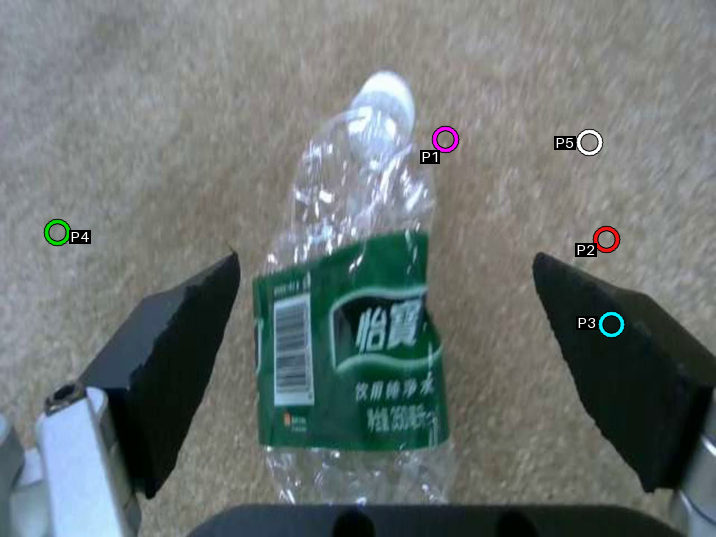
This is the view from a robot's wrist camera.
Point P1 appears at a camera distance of 203 mm.
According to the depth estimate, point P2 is 174 mm from the camera.
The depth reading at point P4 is 216 mm.
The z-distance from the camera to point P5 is 191 mm.
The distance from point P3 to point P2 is 106 mm.
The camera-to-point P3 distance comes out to 88 mm.
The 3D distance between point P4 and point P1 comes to 234 mm.
